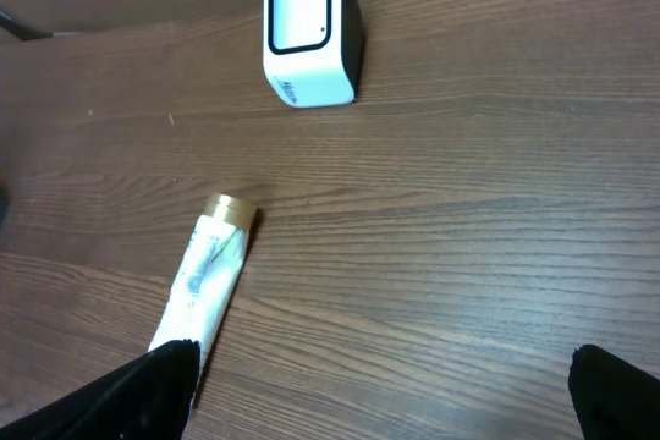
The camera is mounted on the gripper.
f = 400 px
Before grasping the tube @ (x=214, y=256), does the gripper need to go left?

Yes.

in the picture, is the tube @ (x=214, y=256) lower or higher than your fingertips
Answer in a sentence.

In the picture, the tube @ (x=214, y=256) appears higher than the fingertips.

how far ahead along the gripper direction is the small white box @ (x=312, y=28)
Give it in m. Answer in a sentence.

Only counting the approach direction, the small white box @ (x=312, y=28) is forward of the fingertip plane by 0.356 m.

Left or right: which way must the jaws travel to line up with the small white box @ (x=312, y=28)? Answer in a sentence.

With respect to the fingers, the small white box @ (x=312, y=28) is located on the left.

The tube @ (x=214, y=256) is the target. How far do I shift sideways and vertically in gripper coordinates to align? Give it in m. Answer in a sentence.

Aligning the claw with the tube @ (x=214, y=256) in the gripper's own frame takes 0.163 m left and 0.118 m down.

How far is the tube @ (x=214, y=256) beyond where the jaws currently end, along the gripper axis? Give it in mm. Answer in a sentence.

In the gripper's forward direction, the gap from the tips to the tube @ (x=214, y=256) measures 254 mm.

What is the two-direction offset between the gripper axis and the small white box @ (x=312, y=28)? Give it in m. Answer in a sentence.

Aligning the claw with the small white box @ (x=312, y=28) in the gripper's own frame takes 0.073 m left and 0.080 m up.

